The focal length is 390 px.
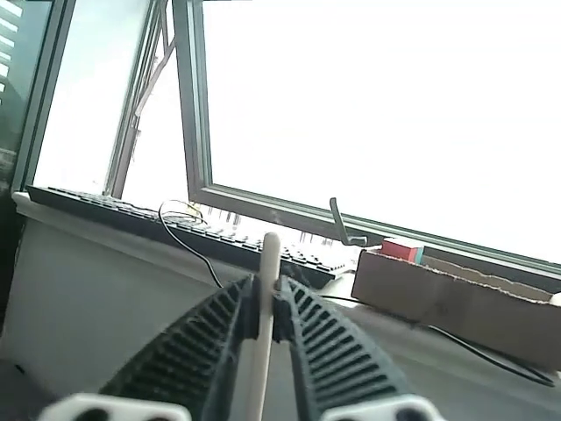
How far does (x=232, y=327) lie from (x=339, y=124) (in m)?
0.727

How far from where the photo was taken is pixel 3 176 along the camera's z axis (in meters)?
0.587

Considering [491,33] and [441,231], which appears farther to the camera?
[441,231]

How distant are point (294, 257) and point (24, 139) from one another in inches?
18.30

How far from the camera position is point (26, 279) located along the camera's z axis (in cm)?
61.5

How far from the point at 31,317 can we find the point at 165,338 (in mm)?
646

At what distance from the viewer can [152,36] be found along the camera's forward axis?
30.58 inches

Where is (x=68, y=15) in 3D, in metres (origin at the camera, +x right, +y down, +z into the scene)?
(-0.330, -0.291, 0.587)

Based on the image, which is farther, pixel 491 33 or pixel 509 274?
pixel 509 274

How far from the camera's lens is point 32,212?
575 millimetres

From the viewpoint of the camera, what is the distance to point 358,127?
0.776 meters

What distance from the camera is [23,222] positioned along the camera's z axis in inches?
24.60

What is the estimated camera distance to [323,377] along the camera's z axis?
0.085m

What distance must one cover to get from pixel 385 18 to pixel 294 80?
0.203 m

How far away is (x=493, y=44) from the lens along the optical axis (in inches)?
25.45

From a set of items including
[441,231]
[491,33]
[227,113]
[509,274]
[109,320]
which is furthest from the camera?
[227,113]

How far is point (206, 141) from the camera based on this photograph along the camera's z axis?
0.919m

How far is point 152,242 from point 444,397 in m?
0.352

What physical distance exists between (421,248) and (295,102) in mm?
490

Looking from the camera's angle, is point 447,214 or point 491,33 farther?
point 447,214

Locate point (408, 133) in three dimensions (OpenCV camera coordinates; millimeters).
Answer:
(221, -144, 740)

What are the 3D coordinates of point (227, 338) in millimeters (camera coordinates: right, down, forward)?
(-15, 31, 95)

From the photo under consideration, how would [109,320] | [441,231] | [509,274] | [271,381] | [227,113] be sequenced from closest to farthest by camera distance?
[271,381], [109,320], [509,274], [441,231], [227,113]
